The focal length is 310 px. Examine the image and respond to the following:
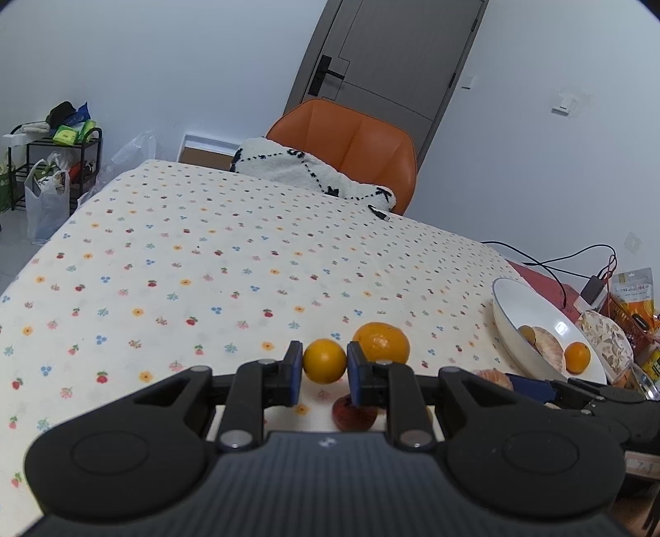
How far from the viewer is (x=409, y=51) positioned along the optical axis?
1318 millimetres

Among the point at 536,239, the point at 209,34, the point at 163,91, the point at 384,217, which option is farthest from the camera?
the point at 163,91

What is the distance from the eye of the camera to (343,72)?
1.353m

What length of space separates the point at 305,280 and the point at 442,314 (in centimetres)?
14.9

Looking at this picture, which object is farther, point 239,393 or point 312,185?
point 312,185

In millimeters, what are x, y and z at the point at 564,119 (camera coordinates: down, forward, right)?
(-613, 807, 933)

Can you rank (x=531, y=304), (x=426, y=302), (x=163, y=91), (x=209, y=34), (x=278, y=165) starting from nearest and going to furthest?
(x=426, y=302), (x=531, y=304), (x=278, y=165), (x=209, y=34), (x=163, y=91)

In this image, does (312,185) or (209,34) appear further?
(209,34)

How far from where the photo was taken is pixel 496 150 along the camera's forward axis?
3.850 ft

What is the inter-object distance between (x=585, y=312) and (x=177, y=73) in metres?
1.812

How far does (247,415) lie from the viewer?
69 millimetres

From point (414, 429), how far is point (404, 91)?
1812 millimetres

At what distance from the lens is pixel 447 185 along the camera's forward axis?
4.890ft

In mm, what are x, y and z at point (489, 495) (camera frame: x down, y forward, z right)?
(39, 39, 29)

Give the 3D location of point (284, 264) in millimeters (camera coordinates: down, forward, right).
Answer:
(-11, 279, -39)

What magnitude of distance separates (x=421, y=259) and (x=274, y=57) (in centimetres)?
142.5

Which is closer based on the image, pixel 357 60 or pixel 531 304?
pixel 531 304

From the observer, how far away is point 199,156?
1369 mm

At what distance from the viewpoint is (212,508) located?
38 mm

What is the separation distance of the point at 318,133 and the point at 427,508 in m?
0.966

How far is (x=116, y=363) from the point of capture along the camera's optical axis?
135 millimetres

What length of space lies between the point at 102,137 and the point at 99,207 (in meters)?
1.581

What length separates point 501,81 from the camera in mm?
1121
